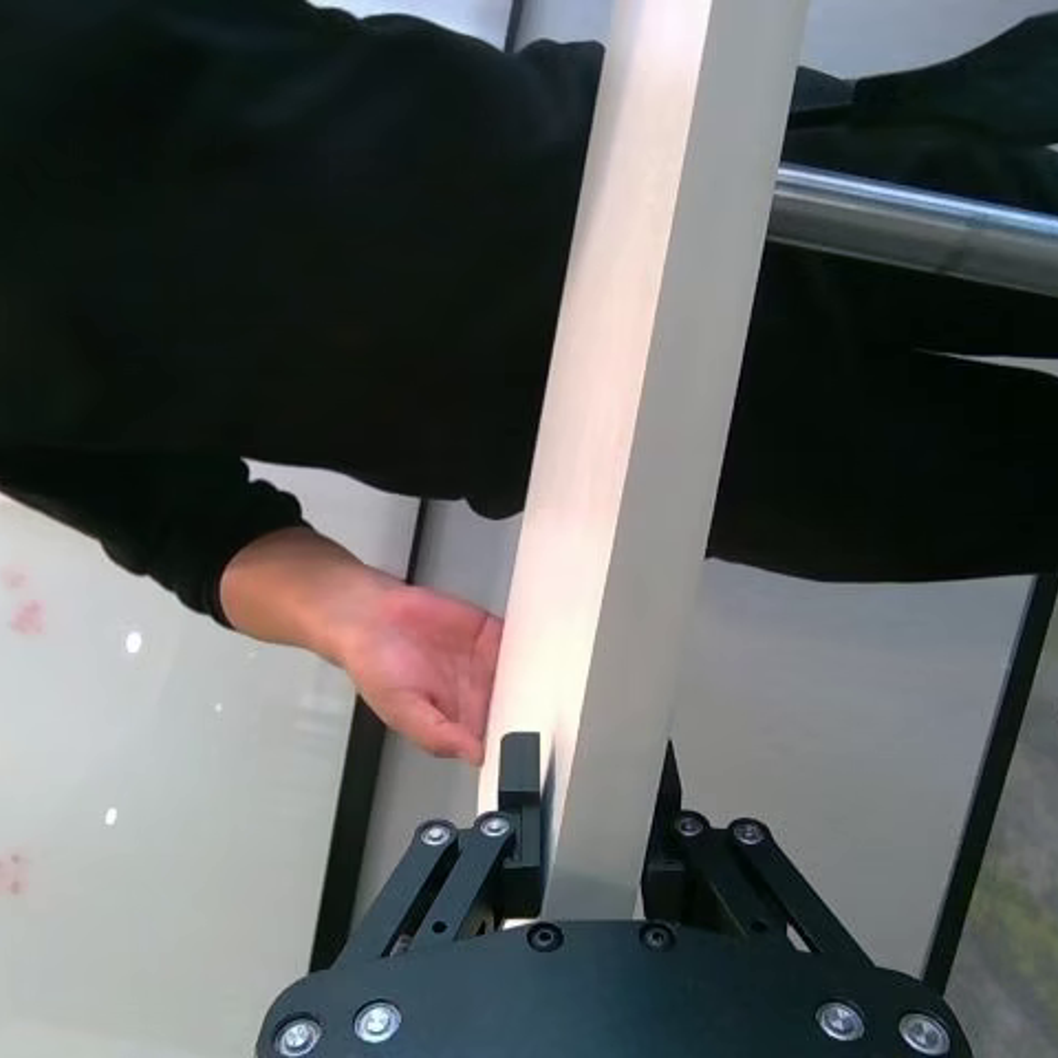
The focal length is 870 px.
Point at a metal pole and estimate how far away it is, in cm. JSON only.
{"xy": [1028, 252], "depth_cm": 31.7}
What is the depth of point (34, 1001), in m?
1.385
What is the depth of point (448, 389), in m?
0.614
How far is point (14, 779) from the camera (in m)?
1.327
